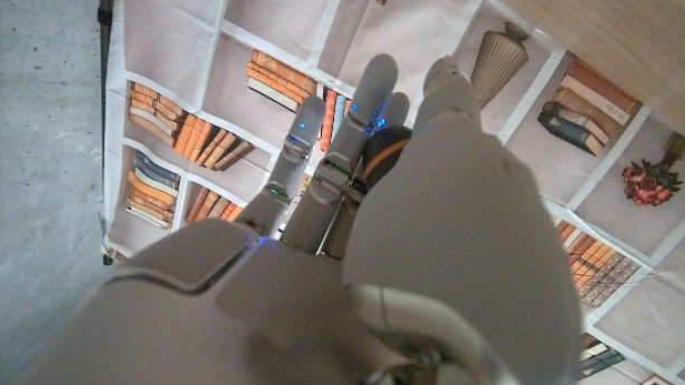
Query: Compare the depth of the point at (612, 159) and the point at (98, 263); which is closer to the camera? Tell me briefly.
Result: The point at (612, 159).
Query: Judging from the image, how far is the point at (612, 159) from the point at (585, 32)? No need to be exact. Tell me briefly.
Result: 215mm
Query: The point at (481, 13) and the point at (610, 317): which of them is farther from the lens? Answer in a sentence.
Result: The point at (610, 317) is farther.
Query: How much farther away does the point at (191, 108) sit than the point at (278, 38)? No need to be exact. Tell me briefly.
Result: Close to 69mm.
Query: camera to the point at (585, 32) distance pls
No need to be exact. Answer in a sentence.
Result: The depth is 321mm.
